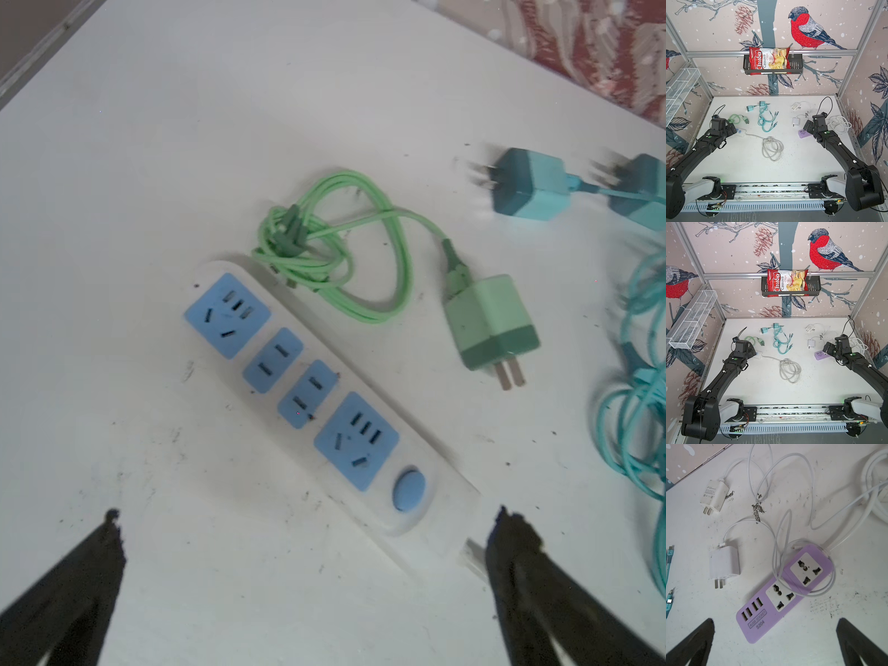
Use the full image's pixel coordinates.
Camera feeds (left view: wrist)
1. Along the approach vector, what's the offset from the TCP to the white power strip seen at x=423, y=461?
8.0 cm along the approach axis.
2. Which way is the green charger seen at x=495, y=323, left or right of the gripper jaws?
Should be right.
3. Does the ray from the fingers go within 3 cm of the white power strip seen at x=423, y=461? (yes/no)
No
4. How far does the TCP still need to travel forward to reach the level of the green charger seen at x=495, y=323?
Around 12.6 cm forward.
